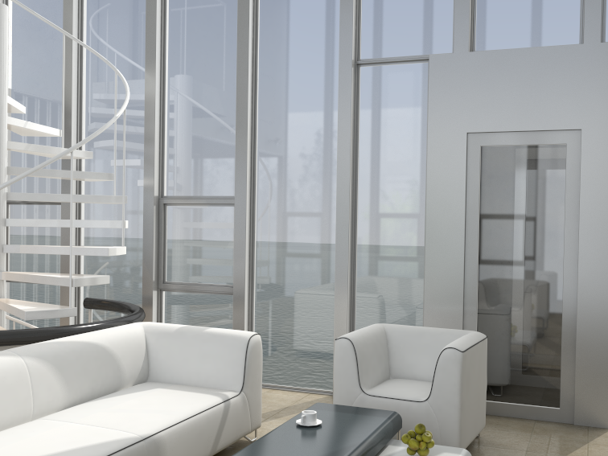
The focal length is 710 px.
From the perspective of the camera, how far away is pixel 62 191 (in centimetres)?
673

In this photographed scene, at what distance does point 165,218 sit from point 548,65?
3.46 m

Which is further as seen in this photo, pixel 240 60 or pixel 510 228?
pixel 240 60

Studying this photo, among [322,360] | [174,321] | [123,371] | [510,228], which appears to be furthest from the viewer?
[174,321]

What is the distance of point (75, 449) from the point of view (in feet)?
10.3

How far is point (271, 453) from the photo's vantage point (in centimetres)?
310

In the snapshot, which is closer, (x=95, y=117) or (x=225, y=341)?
(x=225, y=341)

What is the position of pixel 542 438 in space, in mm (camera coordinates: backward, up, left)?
(-4687, -1399, -1583)

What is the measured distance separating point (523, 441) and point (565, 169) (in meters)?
1.92

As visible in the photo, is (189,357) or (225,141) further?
(225,141)

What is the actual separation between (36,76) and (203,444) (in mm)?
4575

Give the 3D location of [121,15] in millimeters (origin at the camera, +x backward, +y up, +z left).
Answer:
(-6620, 1951, 1674)

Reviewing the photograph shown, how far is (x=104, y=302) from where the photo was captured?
629cm

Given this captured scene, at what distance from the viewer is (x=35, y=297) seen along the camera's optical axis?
23.0 feet

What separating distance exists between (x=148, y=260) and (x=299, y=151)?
5.56 feet

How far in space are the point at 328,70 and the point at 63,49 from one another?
242 cm

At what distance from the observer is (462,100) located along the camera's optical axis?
5330 mm

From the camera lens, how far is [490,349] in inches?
208

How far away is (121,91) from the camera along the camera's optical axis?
662 cm

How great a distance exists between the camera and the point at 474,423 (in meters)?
4.32

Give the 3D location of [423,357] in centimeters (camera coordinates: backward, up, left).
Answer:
(-469, -86, -79)

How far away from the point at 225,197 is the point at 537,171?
2.60m

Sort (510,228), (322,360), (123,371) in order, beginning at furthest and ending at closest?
1. (322,360)
2. (510,228)
3. (123,371)
